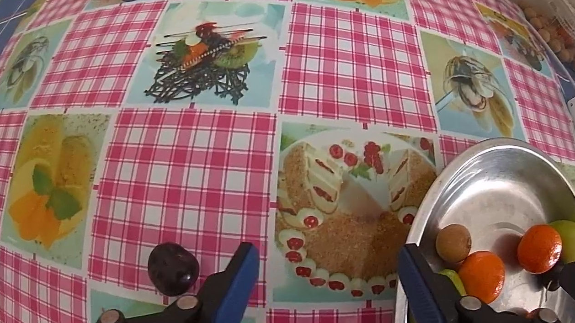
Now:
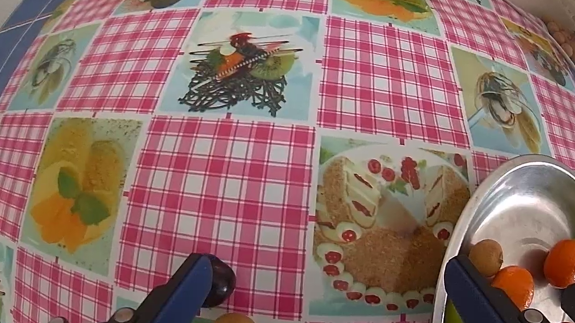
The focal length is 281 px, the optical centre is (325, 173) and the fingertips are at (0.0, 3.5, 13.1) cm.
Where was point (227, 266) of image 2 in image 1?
[192, 254]
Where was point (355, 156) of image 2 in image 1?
[316, 141]
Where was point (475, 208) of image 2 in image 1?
[439, 192]
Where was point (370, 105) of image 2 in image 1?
[333, 90]
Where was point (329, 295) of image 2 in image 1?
[292, 281]
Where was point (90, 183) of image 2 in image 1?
[63, 179]
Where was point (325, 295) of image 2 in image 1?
[288, 282]
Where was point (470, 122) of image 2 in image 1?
[437, 105]
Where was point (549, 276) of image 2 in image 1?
[522, 261]
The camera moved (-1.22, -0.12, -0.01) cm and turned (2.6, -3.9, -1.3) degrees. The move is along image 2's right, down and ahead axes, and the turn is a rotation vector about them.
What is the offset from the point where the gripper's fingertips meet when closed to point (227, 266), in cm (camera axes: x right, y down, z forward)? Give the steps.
In image 1: (192, 254)
Lens distortion: too large to triangulate
Depth ≈ 13.7 cm
Right of the camera ≈ -5.2 cm
Down from the camera ≈ 4.9 cm
From the fingertips = (right, down, depth) - fingertips = (-5.2, 4.9, 13.7) - (0.0, 3.5, 13.1) = (-5.2, 1.4, 0.6) cm
Would the fingertips close on that exact spot? no
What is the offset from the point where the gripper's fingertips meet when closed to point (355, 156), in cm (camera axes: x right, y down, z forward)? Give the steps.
In image 1: (316, 141)
Lens distortion: small
Corrected for the turn = (316, 141) rotated by (-2.6, 3.9, 1.3) degrees = (336, 154)
Disparity in x = 336 - 355 = -19 px
Pixels from centre = 336 - 325 = 11 px
Depth = (focal length × move right - pixels from centre × move ahead) / disparity = (281 × (-1.22) - 11 × (-0.01)) / (-19) = (-342.82 - (-0.11)) / (-19) = -342.71 / (-19) = 18.0 cm
Right of the camera = (x - centre x) × depth / focal length = (355 - 325) × 18.0 / 281 = 1.9 cm
Down from the camera = (y - centre y) × depth / focal length = (156 - 173) × 18.0 / 281 = -1.1 cm
From the fingertips = (right, down, depth) - fingertips = (1.9, -1.1, 18.0) - (0.0, 3.5, 13.1) = (1.9, -4.6, 4.9) cm
Would the fingertips close on that exact spot? no
